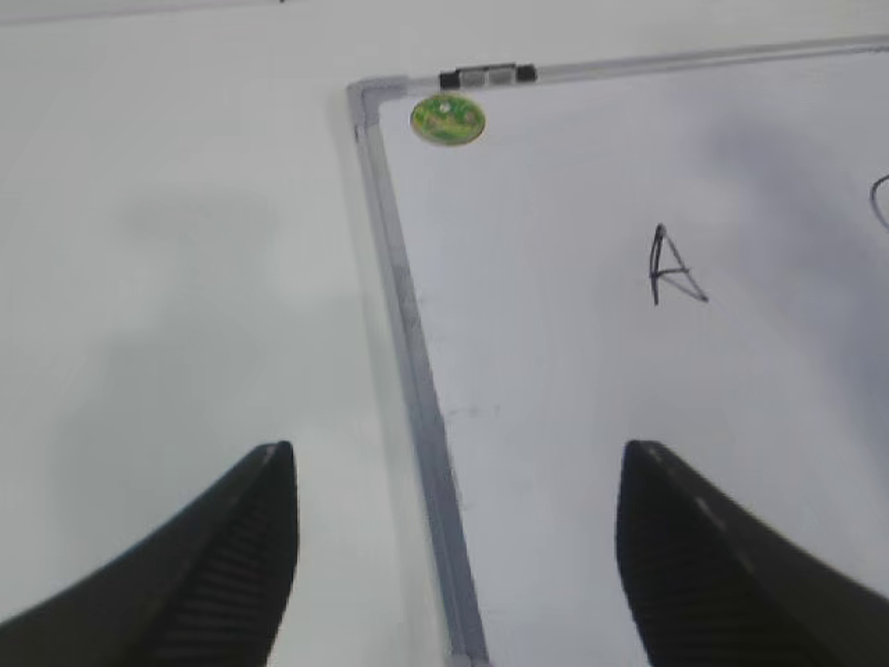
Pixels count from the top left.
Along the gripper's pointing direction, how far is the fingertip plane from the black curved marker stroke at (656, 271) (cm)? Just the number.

32.5

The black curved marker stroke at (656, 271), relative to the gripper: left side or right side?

right

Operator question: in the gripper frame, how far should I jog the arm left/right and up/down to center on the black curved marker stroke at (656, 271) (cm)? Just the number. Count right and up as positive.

[13.3, -6.3]

